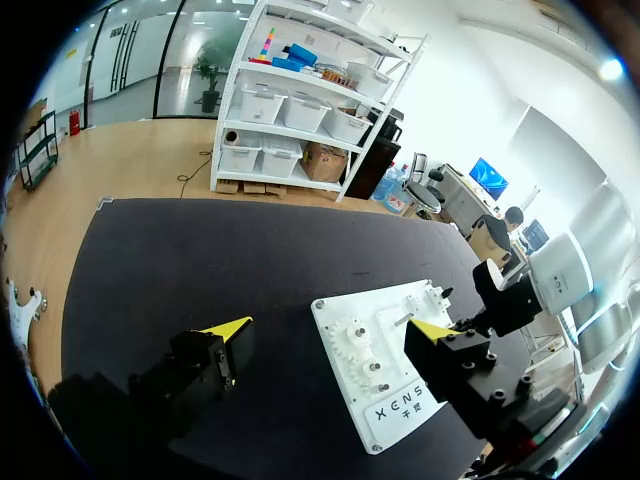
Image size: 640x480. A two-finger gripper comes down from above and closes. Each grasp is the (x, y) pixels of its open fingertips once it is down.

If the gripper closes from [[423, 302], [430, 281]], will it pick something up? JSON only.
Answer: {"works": false, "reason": "misses"}

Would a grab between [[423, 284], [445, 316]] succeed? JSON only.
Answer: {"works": false, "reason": "misses"}

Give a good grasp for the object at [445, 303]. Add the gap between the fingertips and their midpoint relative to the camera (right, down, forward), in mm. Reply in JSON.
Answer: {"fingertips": [[429, 287], [453, 305]], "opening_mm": 79, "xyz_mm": [242, 114, 401]}

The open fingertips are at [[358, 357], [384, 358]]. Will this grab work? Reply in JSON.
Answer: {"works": false, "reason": "slips"}

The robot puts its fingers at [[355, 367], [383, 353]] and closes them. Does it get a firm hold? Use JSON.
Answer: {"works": false, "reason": "slips"}

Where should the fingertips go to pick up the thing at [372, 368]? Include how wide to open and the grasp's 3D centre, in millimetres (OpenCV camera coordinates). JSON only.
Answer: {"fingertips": [[357, 372], [388, 361]], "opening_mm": 58, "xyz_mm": [62, 172, 256]}

